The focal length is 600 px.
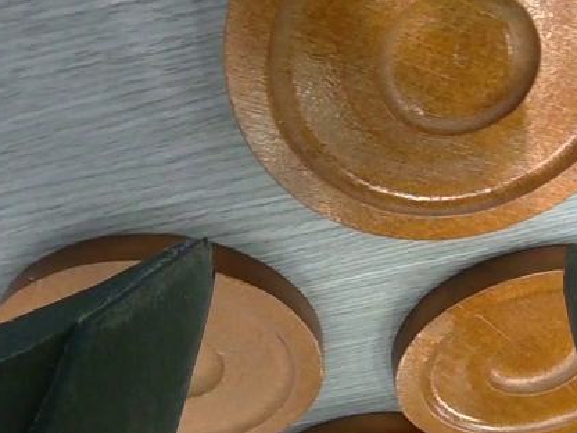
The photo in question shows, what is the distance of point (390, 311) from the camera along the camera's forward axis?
21.2cm

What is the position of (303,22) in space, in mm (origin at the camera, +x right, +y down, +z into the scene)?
(3, -43, 133)

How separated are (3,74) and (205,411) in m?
0.139

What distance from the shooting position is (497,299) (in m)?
0.190

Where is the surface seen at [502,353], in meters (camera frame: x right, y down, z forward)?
(0.079, 0.051, 0.214)

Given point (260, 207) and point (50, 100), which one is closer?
point (50, 100)

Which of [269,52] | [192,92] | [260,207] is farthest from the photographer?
[260,207]

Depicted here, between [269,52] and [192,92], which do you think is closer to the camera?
[269,52]

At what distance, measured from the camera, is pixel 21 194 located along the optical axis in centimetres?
18.2

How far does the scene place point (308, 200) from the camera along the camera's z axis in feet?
0.539

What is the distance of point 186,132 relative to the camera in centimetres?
16.6

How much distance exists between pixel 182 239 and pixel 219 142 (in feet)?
0.123

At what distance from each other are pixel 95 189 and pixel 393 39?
95 millimetres

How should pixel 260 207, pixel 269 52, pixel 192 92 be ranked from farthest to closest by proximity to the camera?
1. pixel 260 207
2. pixel 192 92
3. pixel 269 52

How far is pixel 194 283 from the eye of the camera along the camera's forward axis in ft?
0.470

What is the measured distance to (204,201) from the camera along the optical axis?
0.596 feet

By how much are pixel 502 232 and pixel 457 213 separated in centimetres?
2.9

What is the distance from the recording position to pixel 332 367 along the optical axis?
233mm

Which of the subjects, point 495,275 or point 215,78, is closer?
point 215,78

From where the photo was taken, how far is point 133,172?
0.175 metres

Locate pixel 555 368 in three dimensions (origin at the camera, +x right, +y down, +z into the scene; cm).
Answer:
(10.3, 6.0, 22.2)

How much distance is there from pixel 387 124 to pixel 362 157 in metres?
0.012

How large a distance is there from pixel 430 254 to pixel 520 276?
1.18 inches
